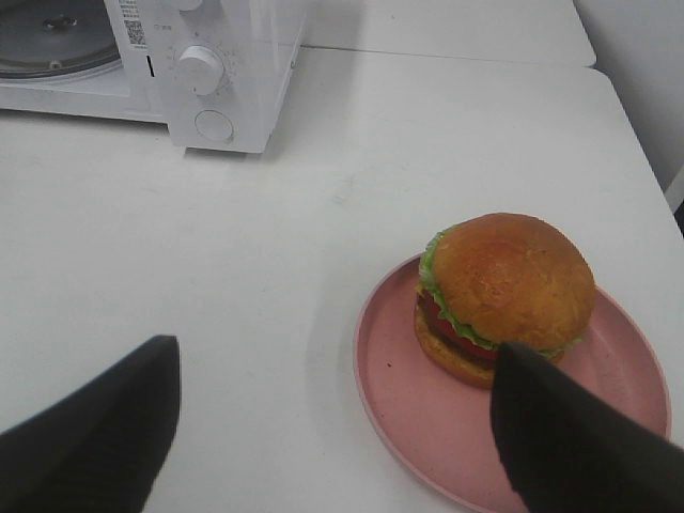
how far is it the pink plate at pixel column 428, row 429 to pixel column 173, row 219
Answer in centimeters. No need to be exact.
28 centimeters
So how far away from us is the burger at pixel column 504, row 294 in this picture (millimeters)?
320 millimeters
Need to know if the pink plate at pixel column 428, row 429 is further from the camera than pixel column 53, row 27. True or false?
False
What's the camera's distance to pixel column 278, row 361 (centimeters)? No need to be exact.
39 centimeters
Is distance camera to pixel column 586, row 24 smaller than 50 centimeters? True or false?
False
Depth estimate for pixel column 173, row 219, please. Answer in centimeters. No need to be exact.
48 centimeters
